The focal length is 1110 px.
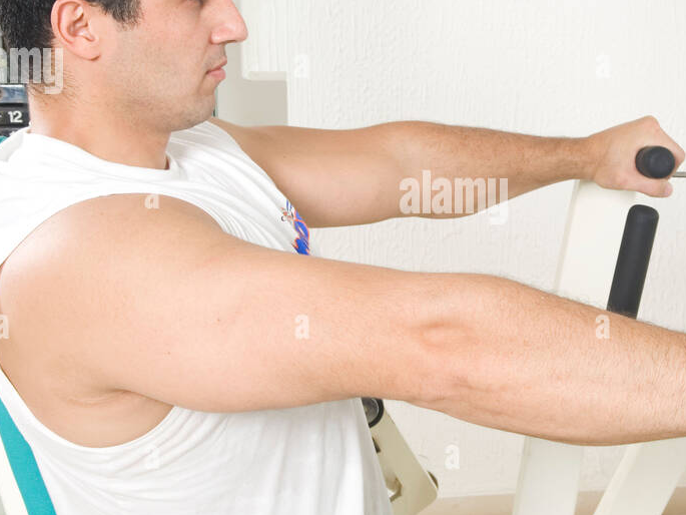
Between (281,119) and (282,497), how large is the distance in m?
1.52

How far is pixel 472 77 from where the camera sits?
7.97 feet

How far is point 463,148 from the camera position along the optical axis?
1691 millimetres

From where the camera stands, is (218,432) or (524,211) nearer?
(218,432)

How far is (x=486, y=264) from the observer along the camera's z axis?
8.31ft

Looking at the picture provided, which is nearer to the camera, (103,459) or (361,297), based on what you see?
(361,297)

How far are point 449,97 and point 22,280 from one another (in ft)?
4.99

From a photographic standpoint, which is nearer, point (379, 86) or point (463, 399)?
point (463, 399)

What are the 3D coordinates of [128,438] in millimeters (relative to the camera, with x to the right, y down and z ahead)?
(-199, 169, 1068)

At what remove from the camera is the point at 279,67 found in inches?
94.9

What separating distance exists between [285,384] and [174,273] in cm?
13

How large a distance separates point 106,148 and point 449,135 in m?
0.66

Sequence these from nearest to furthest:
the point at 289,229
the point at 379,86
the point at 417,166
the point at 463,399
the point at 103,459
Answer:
1. the point at 463,399
2. the point at 103,459
3. the point at 289,229
4. the point at 417,166
5. the point at 379,86

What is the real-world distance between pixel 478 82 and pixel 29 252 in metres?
1.55

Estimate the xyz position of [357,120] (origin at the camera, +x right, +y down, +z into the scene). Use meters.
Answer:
(0.03, -0.30, 2.43)

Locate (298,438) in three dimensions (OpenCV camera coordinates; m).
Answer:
(-0.05, 0.19, 1.19)

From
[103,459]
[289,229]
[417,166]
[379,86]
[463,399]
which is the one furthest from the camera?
[379,86]

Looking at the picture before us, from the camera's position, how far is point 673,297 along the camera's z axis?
2.57 metres

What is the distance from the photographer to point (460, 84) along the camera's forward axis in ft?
7.96

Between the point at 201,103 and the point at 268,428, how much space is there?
0.36m

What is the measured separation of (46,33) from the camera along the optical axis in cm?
120

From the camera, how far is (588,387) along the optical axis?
87 centimetres

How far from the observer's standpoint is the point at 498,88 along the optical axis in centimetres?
244
